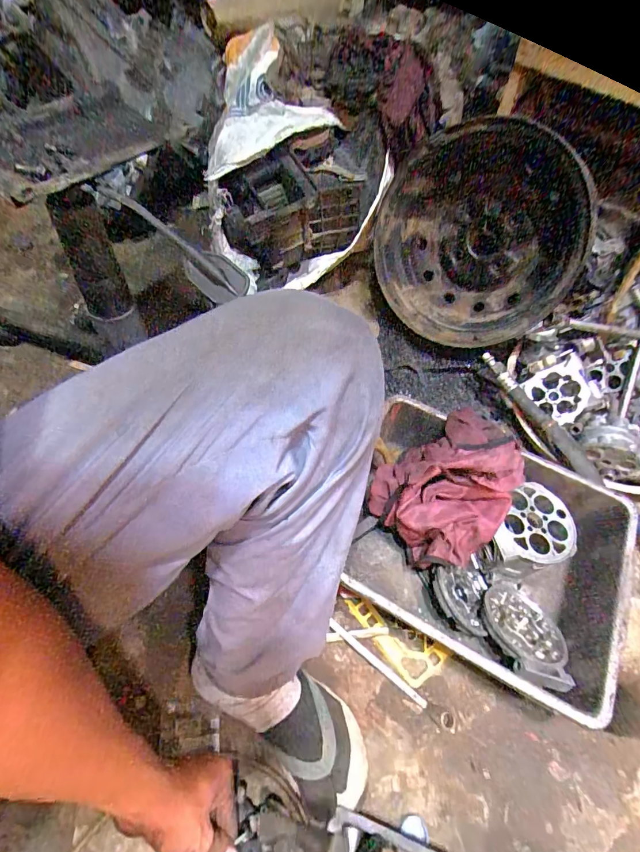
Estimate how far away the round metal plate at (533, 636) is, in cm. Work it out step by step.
Endpoints: (491, 584), (566, 692)
Real size ≈ 17.7 cm
Size in pixels = √((566 - 491)² + (692 - 584)²) = 131 px
Focal length ≈ 410 px
Depth = focal length · real size / size in pixels = 410 · 17.7 / 131 = 55.4 cm
